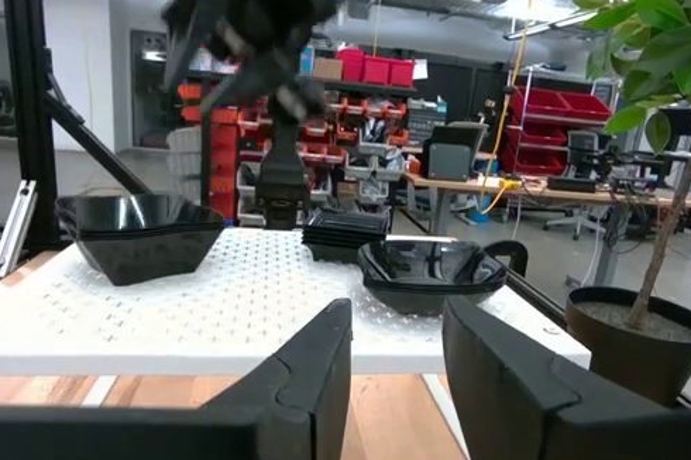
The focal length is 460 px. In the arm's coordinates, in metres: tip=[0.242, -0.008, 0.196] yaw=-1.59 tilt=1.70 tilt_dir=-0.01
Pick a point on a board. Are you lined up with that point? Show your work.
Board: pixel (250, 298)
Where the gripper would land, going straight down: below the picture
Error right in the picture ≈ -0.063 m
Error up in the picture ≈ 0.153 m
Picture right, in the arm's axes = (cos(yaw), sin(yaw)) = (cos(-1.59), sin(-1.59)) = (-0.019, -1.000)
Picture up, in the arm's axes = (-sin(yaw), cos(yaw)) = (1.000, -0.019)
Move = error right × picture right + error up × picture up = -0.063 × (-0.019, -1.000) + 0.153 × (1.000, -0.019) = (0.154, 0.060) m
Target = tip + move = (0.242, -0.008) + (0.154, 0.060) = (0.396, 0.052) m
Length of the move = √(0.154² + 0.060²) = 0.165 m
Lined up (within 0.02 m)? 0.165 ≥ 0.02, so no
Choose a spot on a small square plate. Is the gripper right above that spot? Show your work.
Small square plate: pixel (347, 232)
Where the gripper would land, going straight down: below the picture
Error right in the picture ≈ -0.008 m
Error up in the picture ≈ 0.239 m
Picture right, in the arm's axes = (cos(yaw), sin(yaw)) = (cos(-1.59), sin(-1.59)) = (-0.019, -1.000)
Picture up, in the arm's axes = (-sin(yaw), cos(yaw)) = (1.000, -0.019)
Move = error right × picture right + error up × picture up = -0.008 × (-0.019, -1.000) + 0.239 × (1.000, -0.019) = (0.239, 0.003) m
Target = tip + move = (0.242, -0.008) + (0.239, 0.003) = (0.481, -0.005) m
Length of the move = √(0.239² + 0.003²) = 0.239 m
Lined up (within 0.02 m)? 0.239 ≥ 0.02, so no
